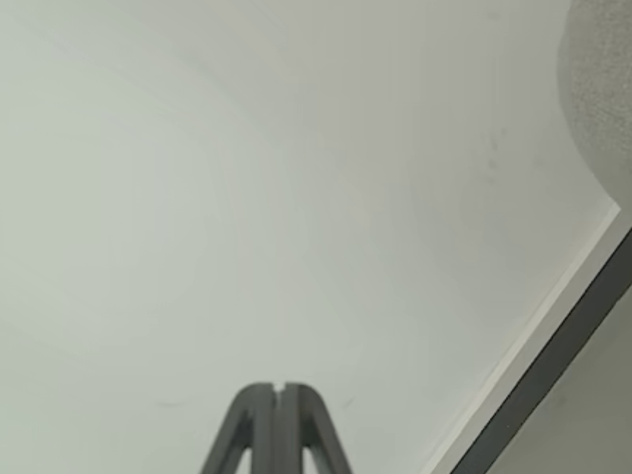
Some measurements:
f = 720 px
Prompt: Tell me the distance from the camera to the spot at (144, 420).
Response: Estimated at 28.2 in.

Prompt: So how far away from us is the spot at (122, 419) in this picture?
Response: Its depth is about 28.0 in.

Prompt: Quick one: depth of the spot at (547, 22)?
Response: 25.3 in.

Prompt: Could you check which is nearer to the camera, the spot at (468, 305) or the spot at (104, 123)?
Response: The spot at (104, 123), I think.

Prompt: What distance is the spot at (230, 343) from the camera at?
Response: It's about 27.6 in away.

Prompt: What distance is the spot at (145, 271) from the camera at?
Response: 26.1 in, roughly.

